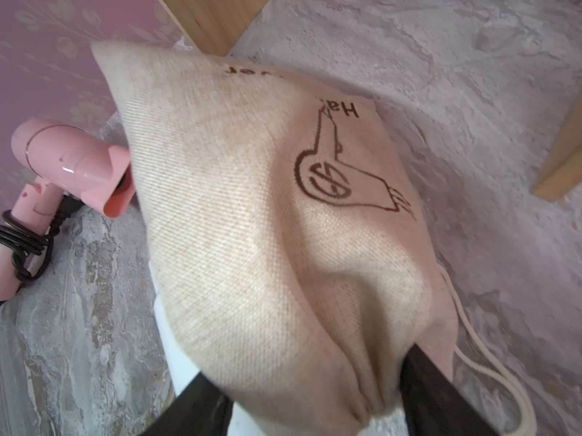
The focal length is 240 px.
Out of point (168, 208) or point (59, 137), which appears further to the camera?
point (59, 137)

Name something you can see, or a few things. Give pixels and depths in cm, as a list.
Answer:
- beige pouch (267,226): 7.5 cm

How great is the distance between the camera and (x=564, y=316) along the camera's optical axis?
130mm

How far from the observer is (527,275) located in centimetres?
14.3

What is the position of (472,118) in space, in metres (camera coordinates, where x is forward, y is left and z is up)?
(0.187, -0.150, 0.077)

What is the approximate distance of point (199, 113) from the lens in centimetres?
10.3

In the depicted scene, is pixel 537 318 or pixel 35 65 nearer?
pixel 537 318

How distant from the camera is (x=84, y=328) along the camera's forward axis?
10.79 inches

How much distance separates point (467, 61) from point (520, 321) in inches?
8.01

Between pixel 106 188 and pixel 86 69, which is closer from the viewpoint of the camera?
pixel 106 188

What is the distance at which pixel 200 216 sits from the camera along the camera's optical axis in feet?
0.263

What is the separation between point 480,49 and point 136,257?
389 millimetres

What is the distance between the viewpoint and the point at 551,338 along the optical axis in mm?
130

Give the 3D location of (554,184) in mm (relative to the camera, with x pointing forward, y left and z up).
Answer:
(137, -165, 19)

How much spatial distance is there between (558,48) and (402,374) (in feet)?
0.891

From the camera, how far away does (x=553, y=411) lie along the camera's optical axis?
121 millimetres

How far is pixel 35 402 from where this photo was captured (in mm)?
266

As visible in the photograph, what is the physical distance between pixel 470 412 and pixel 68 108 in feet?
1.855
